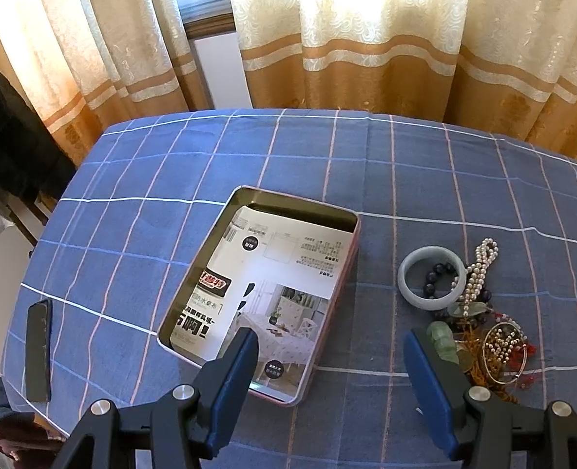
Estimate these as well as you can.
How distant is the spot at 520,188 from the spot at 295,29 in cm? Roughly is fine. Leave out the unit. 66
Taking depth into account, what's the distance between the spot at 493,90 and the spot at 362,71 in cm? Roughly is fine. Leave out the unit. 35
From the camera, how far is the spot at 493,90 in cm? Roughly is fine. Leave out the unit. 59
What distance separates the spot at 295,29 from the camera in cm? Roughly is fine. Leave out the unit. 66
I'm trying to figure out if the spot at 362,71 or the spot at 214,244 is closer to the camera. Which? spot at 214,244
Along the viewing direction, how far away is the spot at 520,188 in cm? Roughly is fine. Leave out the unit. 34
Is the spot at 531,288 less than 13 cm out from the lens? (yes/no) No
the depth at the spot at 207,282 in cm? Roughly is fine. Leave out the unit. 33
